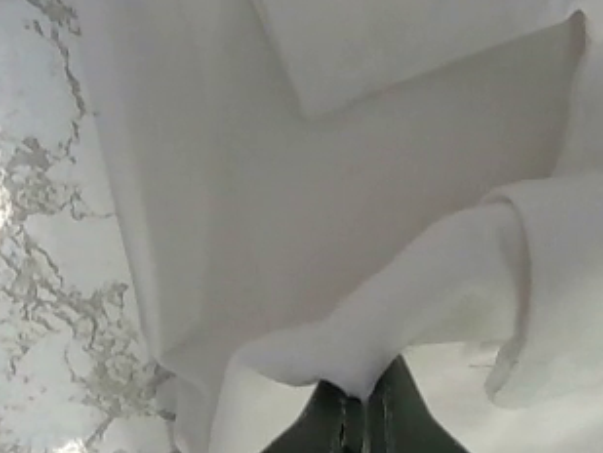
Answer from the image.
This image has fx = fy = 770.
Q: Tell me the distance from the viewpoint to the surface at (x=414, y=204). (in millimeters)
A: 208
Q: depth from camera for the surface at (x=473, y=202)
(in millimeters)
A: 212
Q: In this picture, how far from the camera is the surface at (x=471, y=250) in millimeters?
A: 140
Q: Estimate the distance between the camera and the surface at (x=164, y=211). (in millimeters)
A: 193
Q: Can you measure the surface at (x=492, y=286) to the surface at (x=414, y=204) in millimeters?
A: 71
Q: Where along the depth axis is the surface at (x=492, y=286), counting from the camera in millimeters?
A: 140
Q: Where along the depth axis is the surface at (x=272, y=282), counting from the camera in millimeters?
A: 210
